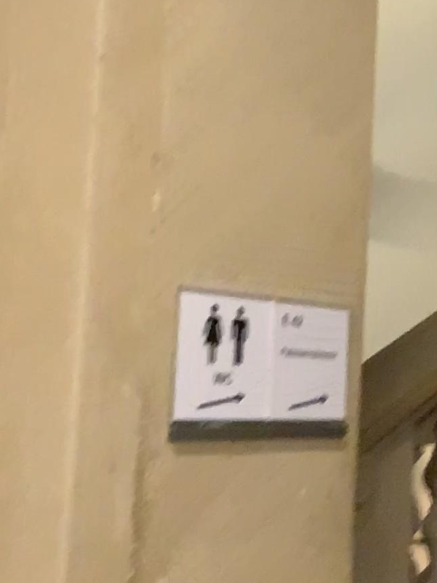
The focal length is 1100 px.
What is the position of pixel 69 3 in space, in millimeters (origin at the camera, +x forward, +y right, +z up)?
(1813, -243, 473)

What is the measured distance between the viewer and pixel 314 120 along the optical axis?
6.53ft

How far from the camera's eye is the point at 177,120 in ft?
5.77

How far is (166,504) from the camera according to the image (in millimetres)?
1736

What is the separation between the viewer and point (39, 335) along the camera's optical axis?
1.76 meters

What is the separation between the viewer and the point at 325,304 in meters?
2.00

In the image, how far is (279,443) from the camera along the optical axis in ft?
6.24

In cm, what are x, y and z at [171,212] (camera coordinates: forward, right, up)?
(175, -7, 13)

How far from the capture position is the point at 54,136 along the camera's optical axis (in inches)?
70.4

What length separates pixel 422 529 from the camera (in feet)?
9.73

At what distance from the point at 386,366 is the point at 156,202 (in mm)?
1396

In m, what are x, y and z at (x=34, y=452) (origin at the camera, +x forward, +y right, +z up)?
(1.75, -0.29, -0.25)

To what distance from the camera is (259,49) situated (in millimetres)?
1893
